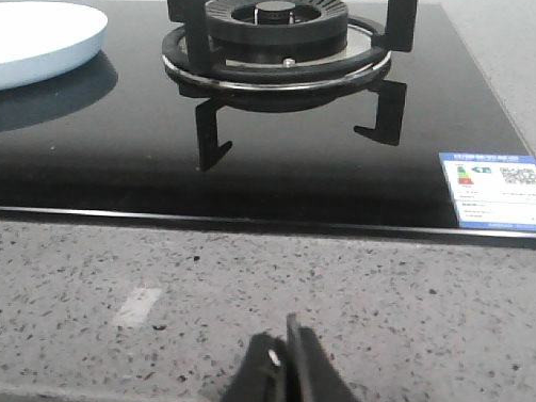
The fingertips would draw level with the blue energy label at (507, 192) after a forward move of 13.0 cm.
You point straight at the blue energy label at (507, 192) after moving 10.0 cm right and 0.3 cm up.
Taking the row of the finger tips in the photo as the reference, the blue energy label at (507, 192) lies above it.
